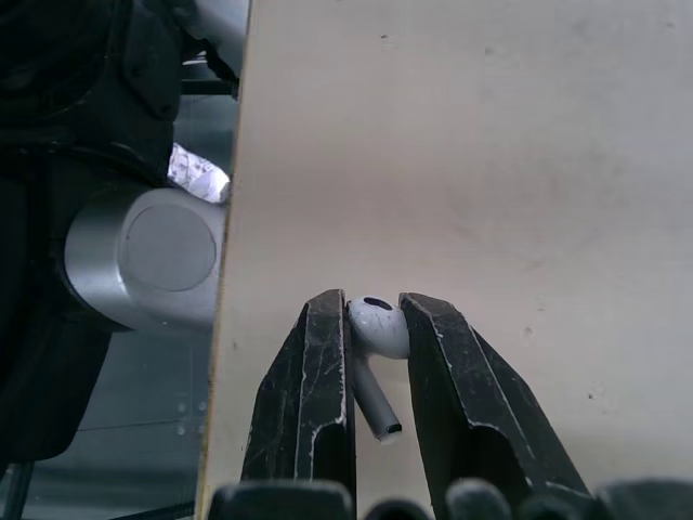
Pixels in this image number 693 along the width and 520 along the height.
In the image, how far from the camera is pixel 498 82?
0.123m

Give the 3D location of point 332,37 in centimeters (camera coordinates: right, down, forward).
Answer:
(-0.5, -7.0, 13.1)

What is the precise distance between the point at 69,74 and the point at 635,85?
0.805 ft

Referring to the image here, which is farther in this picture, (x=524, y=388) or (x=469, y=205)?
(x=469, y=205)

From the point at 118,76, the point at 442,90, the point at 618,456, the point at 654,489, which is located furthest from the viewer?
the point at 118,76

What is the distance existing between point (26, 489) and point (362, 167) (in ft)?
2.646

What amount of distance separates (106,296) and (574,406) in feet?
0.753

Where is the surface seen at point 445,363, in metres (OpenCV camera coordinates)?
(0.015, 0.016, 0.068)

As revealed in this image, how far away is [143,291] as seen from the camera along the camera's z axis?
23.3 centimetres

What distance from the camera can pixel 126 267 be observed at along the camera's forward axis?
0.228 metres

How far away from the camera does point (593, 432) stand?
9.2 centimetres

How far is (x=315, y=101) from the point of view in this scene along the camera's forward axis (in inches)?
4.91

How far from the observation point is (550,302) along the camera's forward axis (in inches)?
4.08

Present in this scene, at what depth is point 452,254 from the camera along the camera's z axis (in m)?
0.109

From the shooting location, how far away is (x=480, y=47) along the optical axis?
12.7 centimetres

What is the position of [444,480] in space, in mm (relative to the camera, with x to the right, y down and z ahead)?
(15, 35, 66)

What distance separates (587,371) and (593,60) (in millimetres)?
90

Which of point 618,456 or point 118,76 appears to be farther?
point 118,76

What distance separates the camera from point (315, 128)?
0.401 feet

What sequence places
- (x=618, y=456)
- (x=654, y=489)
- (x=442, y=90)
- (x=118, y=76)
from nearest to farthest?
(x=654, y=489), (x=618, y=456), (x=442, y=90), (x=118, y=76)

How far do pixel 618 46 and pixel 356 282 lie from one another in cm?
10.5

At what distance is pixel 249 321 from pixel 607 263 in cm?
9.1

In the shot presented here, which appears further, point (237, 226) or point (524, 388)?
point (237, 226)
